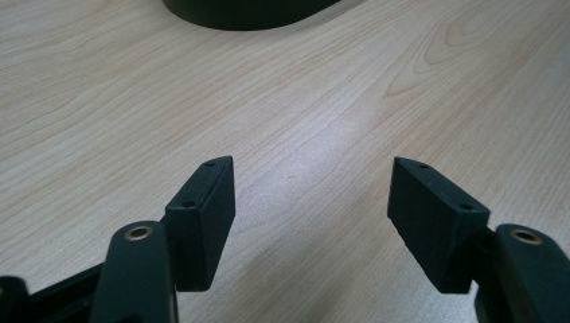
> Please compare the spot at <523, 152> and the spot at <3, 220> and say which is nearer to the camera.
the spot at <3, 220>
> Say how far the spot at <434, 148> is from the spot at <523, 152>.
approx. 0.048m
> I'd like the distance from the camera to the spot at <143, 199>.
approx. 0.137m
> Checking: how far is the spot at <434, 148> from my camera right now?
approx. 0.157m
> How far back from the spot at <268, 225> is the spot at <77, 78> along the optical axis?
approx. 0.053m
> Camera distance of the spot at <272, 279>?
approx. 0.118m
